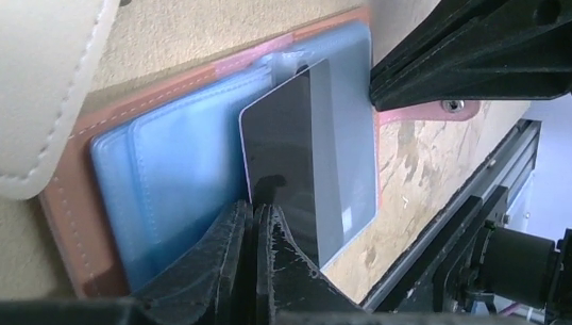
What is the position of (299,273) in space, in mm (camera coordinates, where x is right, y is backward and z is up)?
(2, -88, -21)

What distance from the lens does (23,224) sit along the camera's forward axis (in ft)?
0.338

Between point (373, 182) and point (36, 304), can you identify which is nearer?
point (36, 304)

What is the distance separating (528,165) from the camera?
0.641 meters

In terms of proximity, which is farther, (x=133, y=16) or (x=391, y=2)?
(x=391, y=2)

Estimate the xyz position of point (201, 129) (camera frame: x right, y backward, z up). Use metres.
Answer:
(-0.024, -0.127, 0.009)

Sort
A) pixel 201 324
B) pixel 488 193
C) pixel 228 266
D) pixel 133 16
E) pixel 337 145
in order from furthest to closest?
pixel 488 193
pixel 337 145
pixel 133 16
pixel 228 266
pixel 201 324

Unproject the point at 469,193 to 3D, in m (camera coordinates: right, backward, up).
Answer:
(0.172, -0.435, -0.028)

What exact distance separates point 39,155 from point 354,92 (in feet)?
0.463

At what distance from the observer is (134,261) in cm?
11.6

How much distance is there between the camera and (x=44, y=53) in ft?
0.232

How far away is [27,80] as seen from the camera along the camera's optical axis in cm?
6.9

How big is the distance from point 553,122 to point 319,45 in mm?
595

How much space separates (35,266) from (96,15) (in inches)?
2.50

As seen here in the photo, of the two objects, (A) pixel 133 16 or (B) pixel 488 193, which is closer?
(A) pixel 133 16

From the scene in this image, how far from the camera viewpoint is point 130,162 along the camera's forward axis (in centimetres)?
10.9

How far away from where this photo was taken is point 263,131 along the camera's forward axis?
0.481 ft

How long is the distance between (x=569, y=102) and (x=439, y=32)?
1.809ft

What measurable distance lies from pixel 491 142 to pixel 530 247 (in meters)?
0.109

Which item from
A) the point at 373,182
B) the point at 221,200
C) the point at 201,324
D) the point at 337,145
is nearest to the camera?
the point at 201,324

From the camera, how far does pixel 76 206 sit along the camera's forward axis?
0.104 meters

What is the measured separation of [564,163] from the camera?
0.651 meters

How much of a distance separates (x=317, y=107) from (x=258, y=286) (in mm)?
99
